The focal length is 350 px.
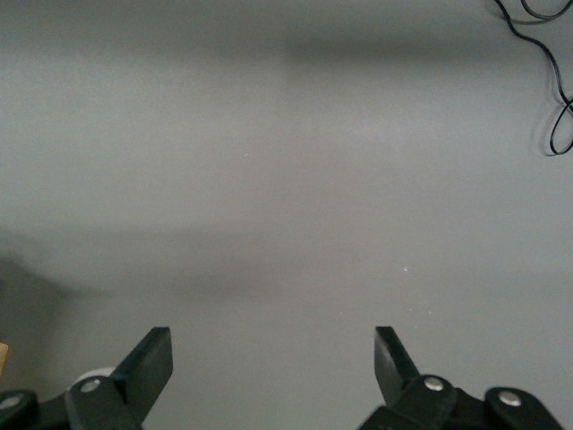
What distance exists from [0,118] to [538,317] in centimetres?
91.4

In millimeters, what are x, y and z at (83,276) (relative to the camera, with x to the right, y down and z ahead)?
(-345, 101, 577)

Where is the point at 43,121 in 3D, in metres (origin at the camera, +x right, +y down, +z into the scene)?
(-0.375, -0.145, 0.524)

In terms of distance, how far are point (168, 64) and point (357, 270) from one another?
0.425 m

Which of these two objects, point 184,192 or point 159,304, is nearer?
point 184,192

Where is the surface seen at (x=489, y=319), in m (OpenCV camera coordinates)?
(0.334, 0.172, 0.572)

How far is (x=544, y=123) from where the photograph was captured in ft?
1.652

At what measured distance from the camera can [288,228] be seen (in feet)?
1.799

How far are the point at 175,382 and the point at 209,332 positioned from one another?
121mm

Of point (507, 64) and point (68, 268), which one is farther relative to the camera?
point (68, 268)

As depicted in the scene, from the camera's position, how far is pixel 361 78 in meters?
0.498

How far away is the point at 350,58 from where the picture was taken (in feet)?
1.617

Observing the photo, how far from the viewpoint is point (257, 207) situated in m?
0.543

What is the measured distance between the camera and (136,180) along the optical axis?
54.0 centimetres

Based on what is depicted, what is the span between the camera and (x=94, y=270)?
1.885 feet

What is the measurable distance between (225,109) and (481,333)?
55.3cm

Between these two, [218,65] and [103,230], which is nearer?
[218,65]

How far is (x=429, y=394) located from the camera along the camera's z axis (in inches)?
3.91

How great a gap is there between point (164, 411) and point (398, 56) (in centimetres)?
71.3

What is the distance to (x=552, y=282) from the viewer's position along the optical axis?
0.556 metres

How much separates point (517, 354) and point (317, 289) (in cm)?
36.3
